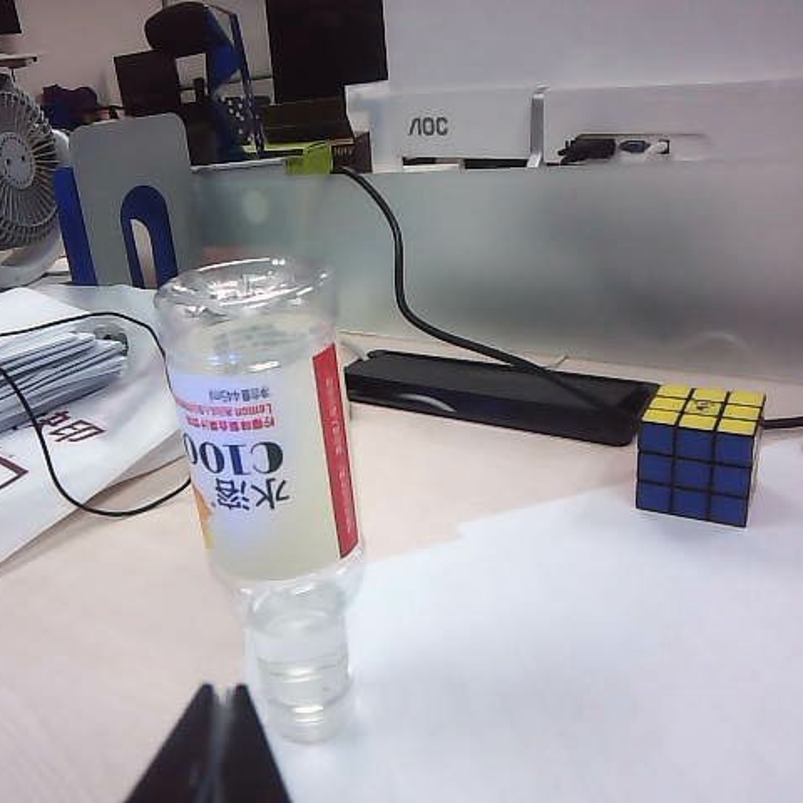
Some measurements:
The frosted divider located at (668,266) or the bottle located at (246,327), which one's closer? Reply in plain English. The nearer to the camera, of the bottle located at (246,327) and the frosted divider located at (668,266), is the bottle.
